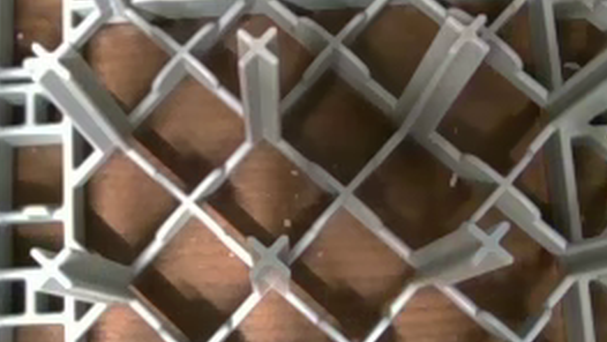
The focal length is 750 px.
From the big grey plastic rack @ (255, 142), how far is the surface at (594, 88)?
Approx. 11.0 centimeters
how far away is the big grey plastic rack @ (255, 142) from the camera in this shot
Approx. 26.1 centimeters
Compute the norm of the vector from the surface at (165, 290) to the surface at (326, 241).
Approx. 6.1 centimeters
How far is the surface at (144, 75) to the surface at (204, 79)?
Approx. 2.6 centimeters
Please verify whether the lens is less than 60 centimeters from the surface at (368, 82). Answer yes or no.
Yes
